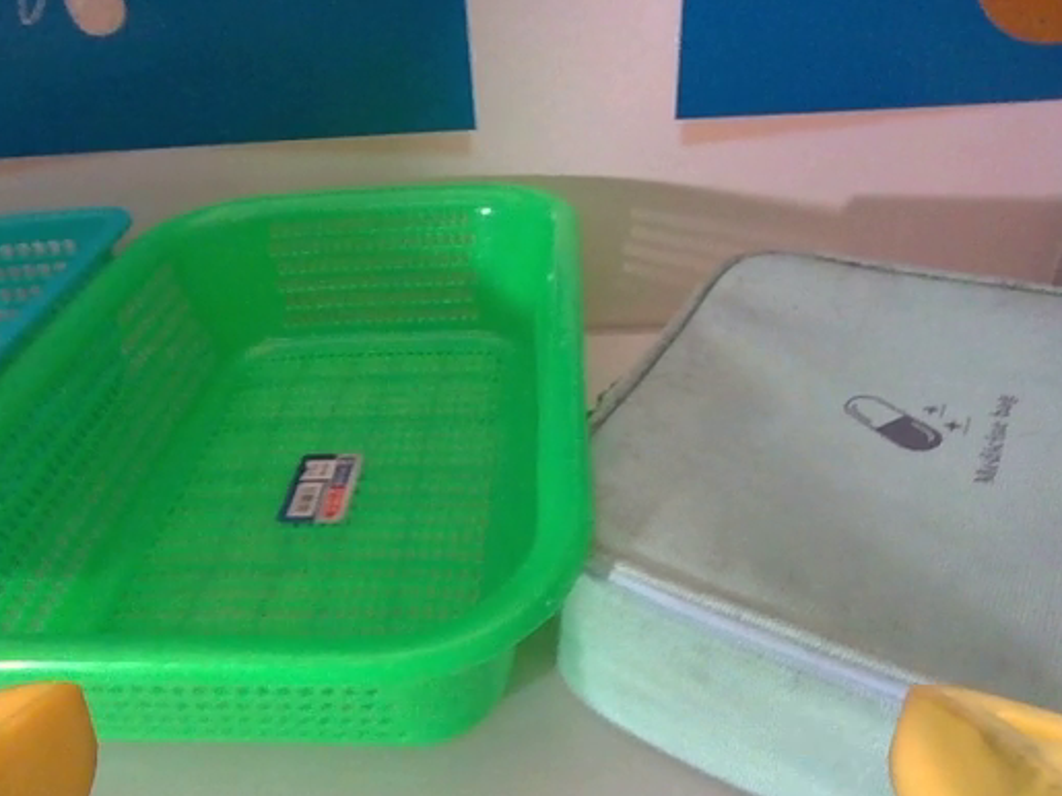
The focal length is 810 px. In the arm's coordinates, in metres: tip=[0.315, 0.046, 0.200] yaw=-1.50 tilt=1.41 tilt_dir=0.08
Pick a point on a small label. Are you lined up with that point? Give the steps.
Small label: at (320, 485)
Where the gripper would land if it went straight down: below the image
Offset right in the image ≈ -0.102 m
Offset up in the image ≈ 0.275 m
Image right, in the arm's axes = (cos(yaw), sin(yaw)) = (cos(-1.50), sin(-1.50)) = (0.071, -0.997)
Image up, in the arm's axes = (-sin(yaw), cos(yaw)) = (0.997, 0.071)
Move = offset right · image right + offset up · image up = -0.102 · (0.071, -0.997) + 0.275 · (0.997, 0.071) = (0.267, 0.121) m
Goal = tip + move = (0.315, 0.046) + (0.267, 0.121) = (0.582, 0.167) m
Length of the move = √(0.267² + 0.121²) = 0.293 m
Lined up (within 0.02 m)? 0.293 ≥ 0.02, so no
